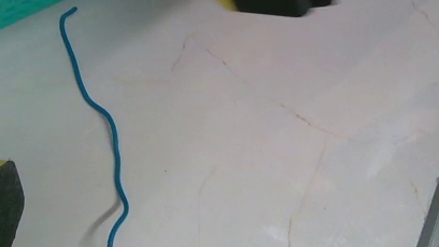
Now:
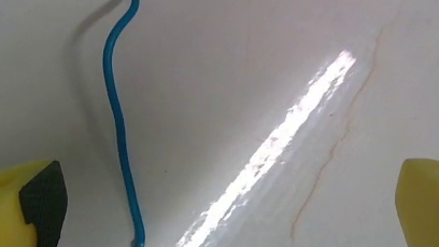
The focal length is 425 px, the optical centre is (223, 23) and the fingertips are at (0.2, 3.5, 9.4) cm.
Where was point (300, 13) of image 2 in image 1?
[234, 207]
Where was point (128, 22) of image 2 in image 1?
[123, 221]
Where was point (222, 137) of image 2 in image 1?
out of view
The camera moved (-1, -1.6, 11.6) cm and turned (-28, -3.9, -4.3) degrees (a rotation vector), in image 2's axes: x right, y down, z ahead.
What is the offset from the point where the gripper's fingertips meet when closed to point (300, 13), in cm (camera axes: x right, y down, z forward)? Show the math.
Same point in image 1: (234, 207)
Lens distortion: small
Without the rotation = (234, 207) rotated by (28, 3.9, 4.3) degrees = (256, -9)
Parallax in x = 256 - 300 = -44 px
Pixels from centre = 256 - 223 = 33 px
Depth = (focal length * move right - pixels from centre * move ahead) / parallax = (425 * (-1) - 33 * 11.6) / (-44) = (-425 - 382.8) / (-44) = -807.8 / (-44) = 18.4 cm
Right of the camera = (x - centre x) * depth / focal length = (300 - 223) * 18.4 / 425 = 3.3 cm
Down from the camera = (y - centre y) * depth / focal length = (13 - 23) * 18.4 / 425 = -0.4 cm
Offset = (right, down, depth) - fingertips = (3.3, -0.4, 18.4) - (0.2, 3.5, 9.4) = (3.1, -3.9, 9.0) cm
Between the fingers? no
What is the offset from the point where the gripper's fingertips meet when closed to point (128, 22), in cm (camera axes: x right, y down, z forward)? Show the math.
Same point in image 1: (123, 221)
Lens distortion: too large to triangulate
Depth by eye ≈ 15.5 cm
Right of the camera = (x - centre x) * depth / focal length = (128 - 223) * 15.5 / 425 = -3.5 cm
Down from the camera = (y - centre y) * depth / focal length = (22 - 23) * 15.5 / 425 = 0.0 cm
Offset = (right, down, depth) - fingertips = (-3.5, 0.0, 15.5) - (0.2, 3.5, 9.4) = (-3.7, -3.5, 6.1) cm
Between the fingers? no
